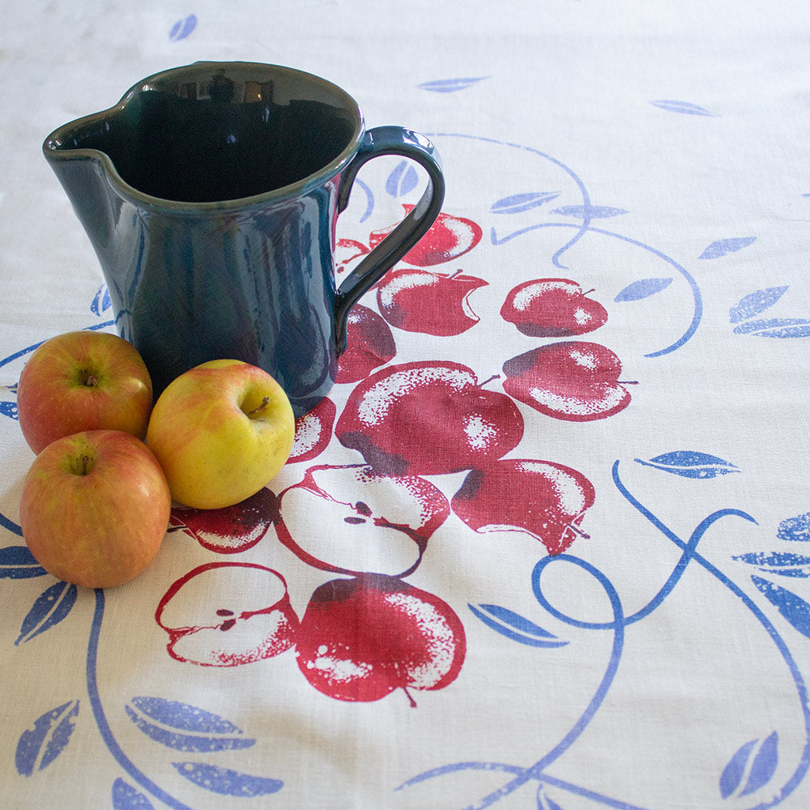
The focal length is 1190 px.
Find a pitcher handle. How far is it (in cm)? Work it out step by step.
Pixel: (402, 230)
Edge pixels: (339, 353), (414, 133)
Size in pixels = sqrt((414 - 339)**2 + (353 - 133)**2) = 232 px
Physical size ~ 11.6 cm
Depth = focal length * physical size / size in pixels = 1190 * 11.6 / 232 = 59.5 cm
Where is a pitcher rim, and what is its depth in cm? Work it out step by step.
Pixel: (205, 206)
Edge pixels: (42, 150), (360, 140)
Size in pixels = sqrt((360 - 42)**2 + (150 - 140)**2) = 318 px
Physical size ~ 14.2 cm
Depth = focal length * physical size / size in pixels = 1190 * 14.2 / 318 = 53.1 cm
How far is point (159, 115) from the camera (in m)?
0.61
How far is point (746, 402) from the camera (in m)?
0.61
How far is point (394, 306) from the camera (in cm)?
68.8
